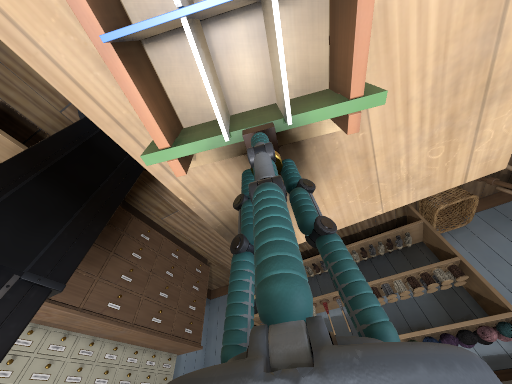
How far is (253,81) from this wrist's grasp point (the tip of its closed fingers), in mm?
99

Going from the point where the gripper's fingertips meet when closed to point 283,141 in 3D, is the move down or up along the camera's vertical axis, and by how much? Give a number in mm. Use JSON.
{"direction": "up", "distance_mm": 43}

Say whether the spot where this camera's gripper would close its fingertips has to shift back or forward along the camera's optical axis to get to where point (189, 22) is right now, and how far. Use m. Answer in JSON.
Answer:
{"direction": "back", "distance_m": 0.046}

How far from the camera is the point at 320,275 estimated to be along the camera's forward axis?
183.5 cm

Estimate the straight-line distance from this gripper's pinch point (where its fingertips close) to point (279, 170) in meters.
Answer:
0.012

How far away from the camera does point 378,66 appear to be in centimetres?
22.2

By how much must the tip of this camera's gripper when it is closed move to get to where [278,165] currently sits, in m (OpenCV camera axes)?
(0.011, -0.002, -0.001)

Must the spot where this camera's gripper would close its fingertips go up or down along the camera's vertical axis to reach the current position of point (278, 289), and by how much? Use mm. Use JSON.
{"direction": "down", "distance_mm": 46}

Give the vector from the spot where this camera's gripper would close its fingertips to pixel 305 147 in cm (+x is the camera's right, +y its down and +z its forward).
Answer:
(6.3, -4.4, 10.8)

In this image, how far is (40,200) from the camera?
47.0 cm

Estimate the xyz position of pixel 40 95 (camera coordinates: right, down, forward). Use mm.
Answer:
(-1048, -469, 935)

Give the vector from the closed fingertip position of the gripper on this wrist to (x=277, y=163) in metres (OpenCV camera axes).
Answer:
(0.010, -0.004, -0.002)

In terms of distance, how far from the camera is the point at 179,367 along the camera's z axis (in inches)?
64.08

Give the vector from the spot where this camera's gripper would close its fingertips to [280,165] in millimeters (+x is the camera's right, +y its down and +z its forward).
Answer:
(12, -2, -1)

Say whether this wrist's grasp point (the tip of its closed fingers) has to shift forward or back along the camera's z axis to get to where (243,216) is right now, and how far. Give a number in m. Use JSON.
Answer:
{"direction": "back", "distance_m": 0.031}

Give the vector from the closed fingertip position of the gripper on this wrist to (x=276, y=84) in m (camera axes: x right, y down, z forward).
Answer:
(0.010, -0.082, 0.011)

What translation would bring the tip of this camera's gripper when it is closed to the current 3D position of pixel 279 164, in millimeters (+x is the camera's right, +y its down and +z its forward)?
(11, -3, -1)
